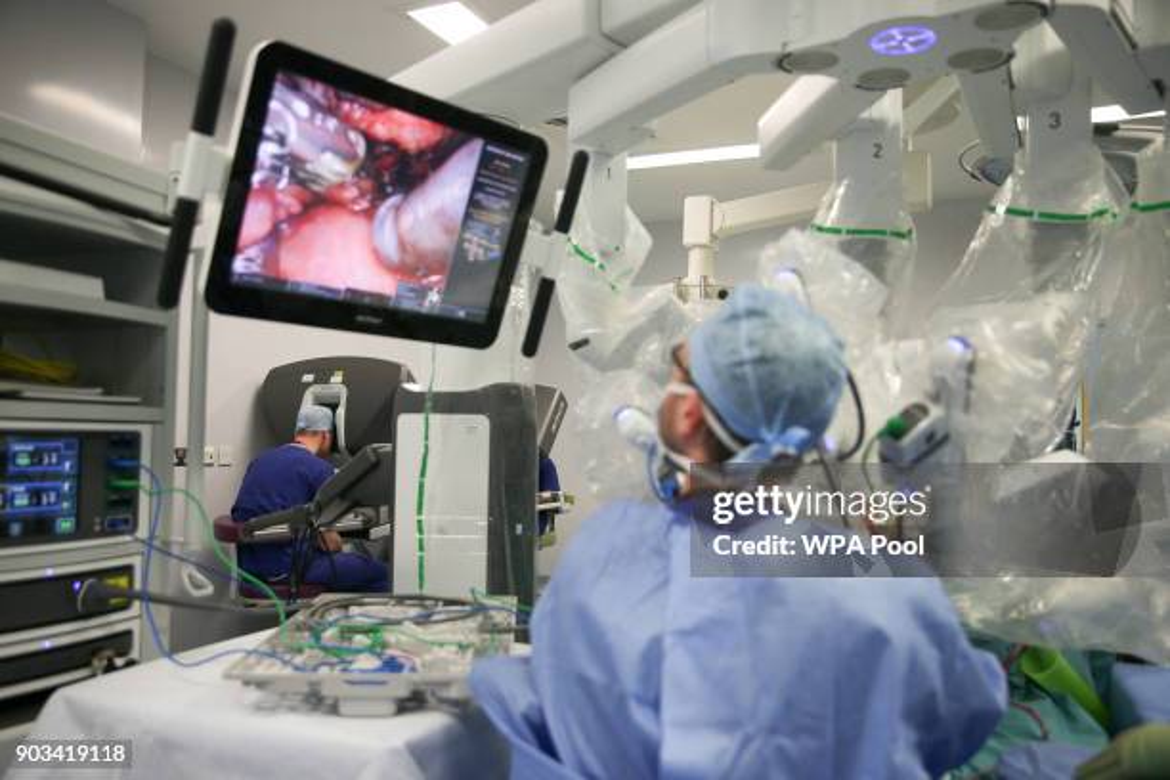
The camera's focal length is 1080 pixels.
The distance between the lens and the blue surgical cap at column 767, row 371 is 5.0 ft.
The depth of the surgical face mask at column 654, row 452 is 5.4 ft.
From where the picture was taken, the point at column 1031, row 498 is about 5.9 ft away.
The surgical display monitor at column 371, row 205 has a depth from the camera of 5.8 ft.
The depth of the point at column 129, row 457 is 6.8 ft.
